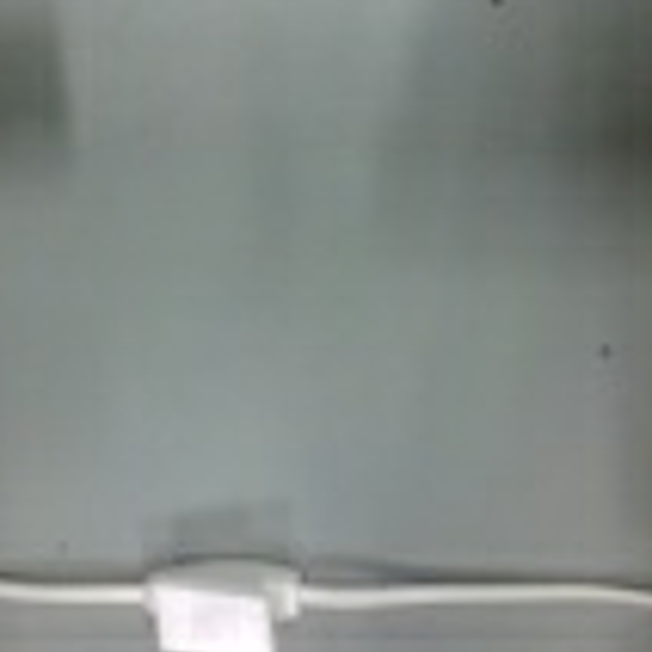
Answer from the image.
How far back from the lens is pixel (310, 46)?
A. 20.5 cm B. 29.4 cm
B
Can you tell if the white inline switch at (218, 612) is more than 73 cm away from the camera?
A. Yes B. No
B
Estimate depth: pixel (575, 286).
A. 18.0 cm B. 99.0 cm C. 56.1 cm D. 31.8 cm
D
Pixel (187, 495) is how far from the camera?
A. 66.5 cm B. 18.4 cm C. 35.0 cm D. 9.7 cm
C
